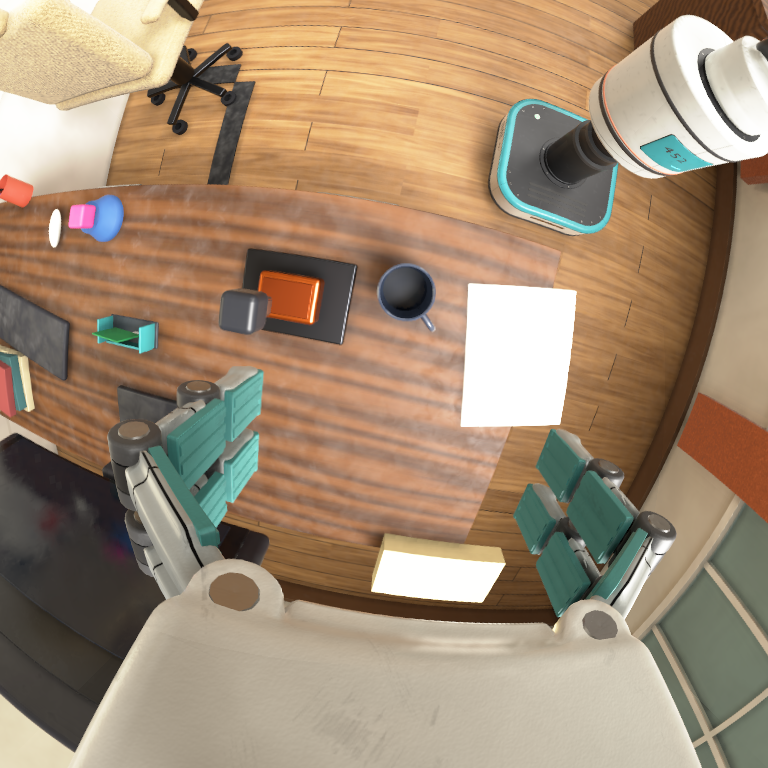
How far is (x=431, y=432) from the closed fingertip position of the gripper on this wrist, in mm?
578

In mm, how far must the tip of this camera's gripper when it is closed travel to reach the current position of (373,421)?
566

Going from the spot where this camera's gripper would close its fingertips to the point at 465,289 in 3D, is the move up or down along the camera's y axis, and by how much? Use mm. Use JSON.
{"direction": "up", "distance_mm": 199}

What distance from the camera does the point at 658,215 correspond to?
117.3 cm

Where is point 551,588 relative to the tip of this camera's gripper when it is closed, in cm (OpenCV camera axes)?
(5.4, 4.6, -4.0)

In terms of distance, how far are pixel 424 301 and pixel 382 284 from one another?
0.272 ft

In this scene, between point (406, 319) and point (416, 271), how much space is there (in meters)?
0.118

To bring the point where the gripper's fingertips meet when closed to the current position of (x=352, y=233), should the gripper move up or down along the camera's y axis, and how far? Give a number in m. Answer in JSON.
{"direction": "up", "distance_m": 0.296}

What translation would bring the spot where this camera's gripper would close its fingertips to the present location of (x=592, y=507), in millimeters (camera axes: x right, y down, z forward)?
(62, 12, -47)

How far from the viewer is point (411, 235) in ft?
1.952

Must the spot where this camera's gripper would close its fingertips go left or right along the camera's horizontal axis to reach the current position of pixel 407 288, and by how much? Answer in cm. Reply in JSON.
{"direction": "right", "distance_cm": 3.5}

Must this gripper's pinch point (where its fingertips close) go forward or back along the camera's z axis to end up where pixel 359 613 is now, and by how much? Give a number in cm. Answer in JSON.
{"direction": "back", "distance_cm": 9.7}

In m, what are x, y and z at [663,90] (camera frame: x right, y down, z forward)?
(0.474, -0.498, 0.323)

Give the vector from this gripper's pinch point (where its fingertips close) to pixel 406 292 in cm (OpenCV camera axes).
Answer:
(3.3, -19.1, 47.6)

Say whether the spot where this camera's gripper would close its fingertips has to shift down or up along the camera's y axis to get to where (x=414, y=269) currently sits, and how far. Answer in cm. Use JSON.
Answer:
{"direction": "up", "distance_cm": 22.8}

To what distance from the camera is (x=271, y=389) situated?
27.38 inches

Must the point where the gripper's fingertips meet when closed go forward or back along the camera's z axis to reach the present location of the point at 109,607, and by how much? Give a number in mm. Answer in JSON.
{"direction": "forward", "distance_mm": 144}

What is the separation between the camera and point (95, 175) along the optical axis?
109.8cm

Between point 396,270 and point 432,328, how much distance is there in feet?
0.431

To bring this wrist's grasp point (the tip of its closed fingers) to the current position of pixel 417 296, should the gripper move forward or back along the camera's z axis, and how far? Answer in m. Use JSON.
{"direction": "forward", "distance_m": 0.478}
